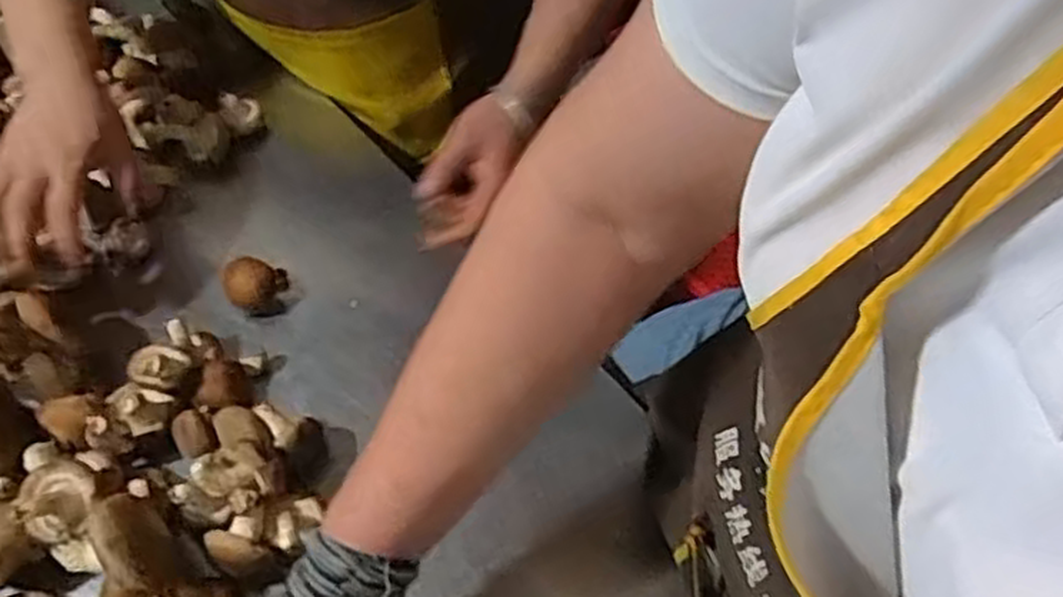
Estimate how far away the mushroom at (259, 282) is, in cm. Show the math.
Opposite edges: (221, 285), (289, 285)
Physical size ≈ 5.4 cm
Size in the image = 289 - 221 = 68 px
Focal length ≈ 860 px
Depth = focal length × physical size / size in the image = 860 × 5.4 / 68 = 68.3 cm
